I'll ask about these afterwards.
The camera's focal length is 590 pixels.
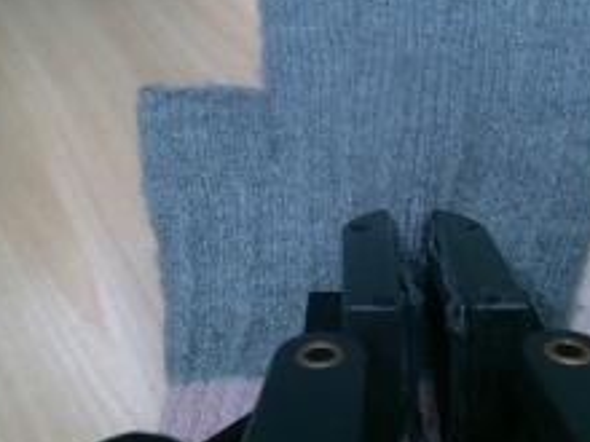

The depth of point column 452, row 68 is 12 centimetres.
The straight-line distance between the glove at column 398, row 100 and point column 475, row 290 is 6 centimetres.
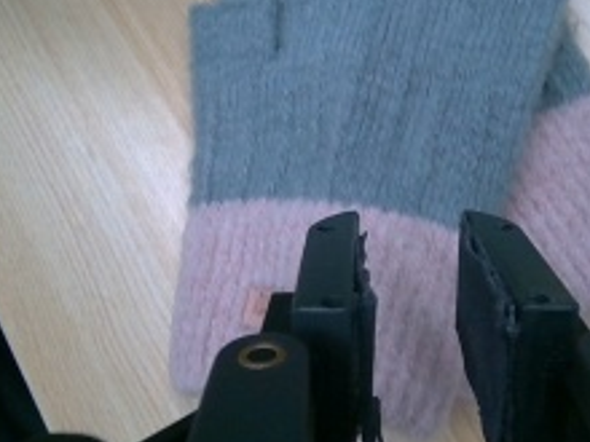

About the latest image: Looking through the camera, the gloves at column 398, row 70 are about 16 centimetres away.
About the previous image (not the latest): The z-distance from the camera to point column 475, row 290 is 8 centimetres.
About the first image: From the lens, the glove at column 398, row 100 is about 12 centimetres away.
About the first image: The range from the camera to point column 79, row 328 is 19 centimetres.
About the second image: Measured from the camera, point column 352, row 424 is 8 centimetres away.
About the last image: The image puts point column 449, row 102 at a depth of 15 centimetres.
